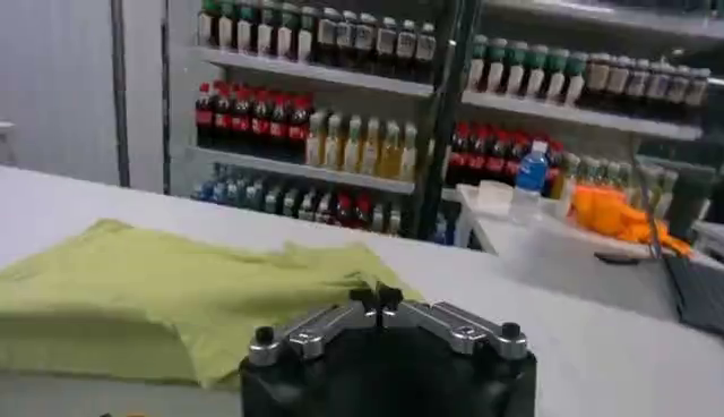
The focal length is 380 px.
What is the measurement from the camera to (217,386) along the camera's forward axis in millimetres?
328

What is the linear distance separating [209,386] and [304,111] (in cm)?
122.7

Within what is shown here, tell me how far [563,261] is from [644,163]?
104.5cm

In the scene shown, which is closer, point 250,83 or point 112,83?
point 250,83

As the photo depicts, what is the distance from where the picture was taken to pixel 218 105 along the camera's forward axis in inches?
55.14

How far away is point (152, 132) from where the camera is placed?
6.678ft

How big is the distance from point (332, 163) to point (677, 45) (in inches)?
54.24

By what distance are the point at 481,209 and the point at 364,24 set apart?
2.599ft

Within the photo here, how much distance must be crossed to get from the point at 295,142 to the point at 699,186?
145.8cm

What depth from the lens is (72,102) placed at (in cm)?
201.5

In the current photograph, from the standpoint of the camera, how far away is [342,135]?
1.42 meters

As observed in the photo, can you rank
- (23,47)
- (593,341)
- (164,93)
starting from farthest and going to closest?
(23,47), (164,93), (593,341)

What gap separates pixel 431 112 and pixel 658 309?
89.8 centimetres

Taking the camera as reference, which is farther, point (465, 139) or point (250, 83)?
point (250, 83)

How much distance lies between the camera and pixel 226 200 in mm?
1506

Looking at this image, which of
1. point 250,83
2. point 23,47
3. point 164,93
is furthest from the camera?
point 23,47

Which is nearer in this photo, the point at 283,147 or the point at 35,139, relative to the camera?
the point at 283,147

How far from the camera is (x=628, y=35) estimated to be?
1.39m

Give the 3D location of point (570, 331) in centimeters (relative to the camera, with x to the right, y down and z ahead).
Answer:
(27.6, 15.6, 50.3)

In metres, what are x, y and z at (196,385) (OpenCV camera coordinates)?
(-0.149, 0.149, 0.326)

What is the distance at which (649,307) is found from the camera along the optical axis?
60.9 centimetres

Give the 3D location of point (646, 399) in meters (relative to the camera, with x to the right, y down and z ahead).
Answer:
(0.301, 0.197, 0.398)

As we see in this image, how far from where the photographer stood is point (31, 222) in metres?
0.56
